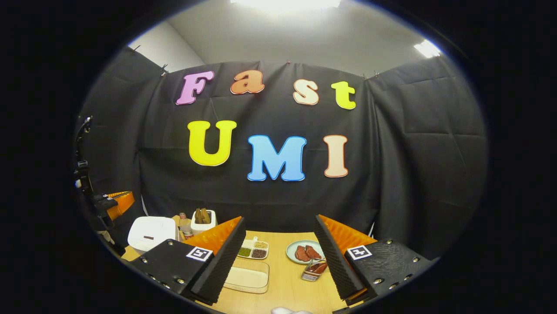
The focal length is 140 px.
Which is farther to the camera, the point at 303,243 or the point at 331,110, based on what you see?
the point at 331,110

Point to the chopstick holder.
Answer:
[314,269]

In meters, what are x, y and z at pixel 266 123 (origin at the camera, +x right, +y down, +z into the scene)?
(-0.079, -0.258, 0.840)

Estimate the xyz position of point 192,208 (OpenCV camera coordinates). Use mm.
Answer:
(-613, 389, 801)

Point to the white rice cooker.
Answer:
[151, 233]

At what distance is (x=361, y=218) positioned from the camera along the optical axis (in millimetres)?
822

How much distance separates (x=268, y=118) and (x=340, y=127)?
50.6 cm

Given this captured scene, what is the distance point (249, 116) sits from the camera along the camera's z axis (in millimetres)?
826

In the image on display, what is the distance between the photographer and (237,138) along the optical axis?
0.821 meters

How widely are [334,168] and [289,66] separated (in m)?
0.933

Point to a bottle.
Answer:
(186, 226)

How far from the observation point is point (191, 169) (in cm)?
79.2

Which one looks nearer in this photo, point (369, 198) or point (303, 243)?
point (303, 243)

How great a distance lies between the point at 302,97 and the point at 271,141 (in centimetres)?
41.7

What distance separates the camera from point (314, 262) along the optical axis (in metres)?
0.438

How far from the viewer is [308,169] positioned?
873 mm

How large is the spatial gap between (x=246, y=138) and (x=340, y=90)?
2.740ft

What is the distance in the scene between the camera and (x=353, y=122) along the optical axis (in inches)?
35.97

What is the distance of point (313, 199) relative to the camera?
34.31 inches
